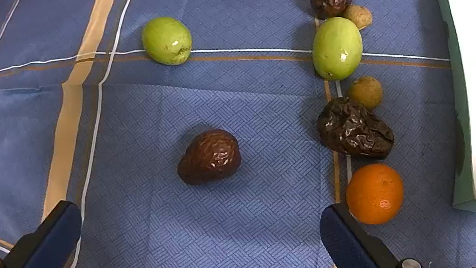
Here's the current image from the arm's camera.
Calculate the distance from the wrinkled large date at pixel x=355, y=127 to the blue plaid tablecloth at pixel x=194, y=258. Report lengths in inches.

5.3 in

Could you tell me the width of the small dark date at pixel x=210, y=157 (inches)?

1.7 in

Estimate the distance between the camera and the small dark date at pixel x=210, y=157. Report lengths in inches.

7.0 in

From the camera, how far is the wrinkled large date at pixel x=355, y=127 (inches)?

6.3 in

